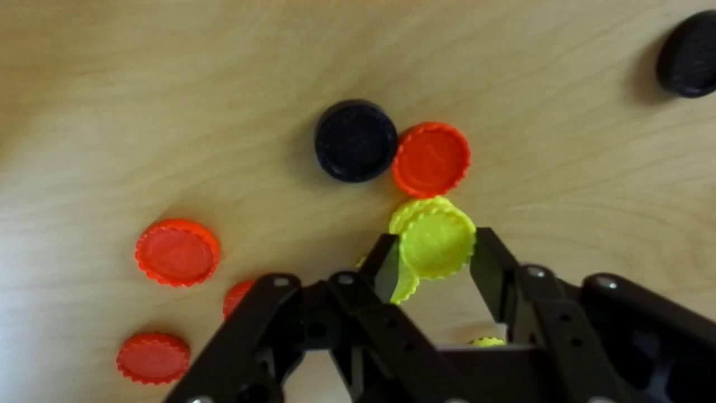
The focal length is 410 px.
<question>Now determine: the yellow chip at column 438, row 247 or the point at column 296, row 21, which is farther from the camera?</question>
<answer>yellow chip at column 438, row 247</answer>
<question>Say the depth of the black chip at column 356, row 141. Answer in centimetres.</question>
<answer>15.6</answer>
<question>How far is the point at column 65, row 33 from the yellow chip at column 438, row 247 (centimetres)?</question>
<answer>15.1</answer>
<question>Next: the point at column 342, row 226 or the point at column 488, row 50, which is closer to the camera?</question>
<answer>point at column 488, row 50</answer>
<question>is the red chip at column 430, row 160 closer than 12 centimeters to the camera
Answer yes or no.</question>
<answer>no</answer>
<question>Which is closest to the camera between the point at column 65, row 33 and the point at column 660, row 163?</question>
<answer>point at column 65, row 33</answer>
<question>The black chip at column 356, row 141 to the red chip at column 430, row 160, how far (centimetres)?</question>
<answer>3.3</answer>
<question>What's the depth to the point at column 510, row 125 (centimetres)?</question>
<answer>17.0</answer>
